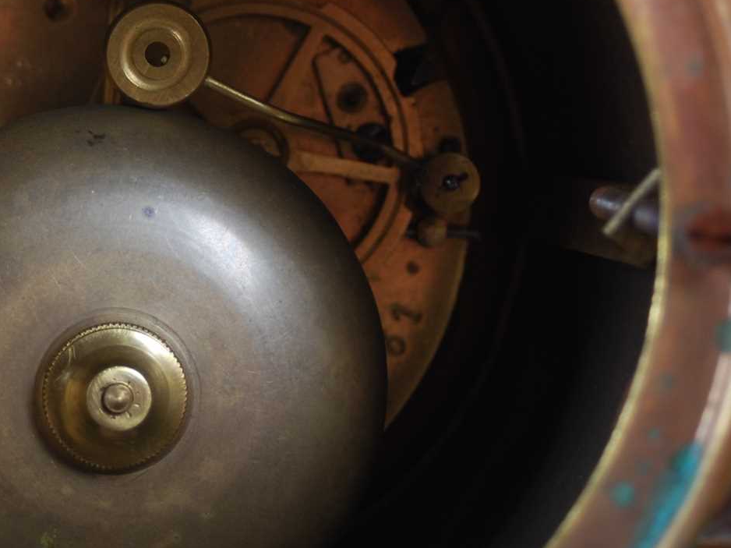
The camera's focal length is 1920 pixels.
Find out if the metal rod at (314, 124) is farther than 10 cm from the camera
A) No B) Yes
B)
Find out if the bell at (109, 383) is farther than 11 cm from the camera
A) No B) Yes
B)
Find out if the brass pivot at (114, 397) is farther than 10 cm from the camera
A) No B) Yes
B)
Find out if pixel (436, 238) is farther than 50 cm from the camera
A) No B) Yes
A)
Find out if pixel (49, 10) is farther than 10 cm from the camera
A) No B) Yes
B)
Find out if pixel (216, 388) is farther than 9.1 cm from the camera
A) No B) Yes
B)
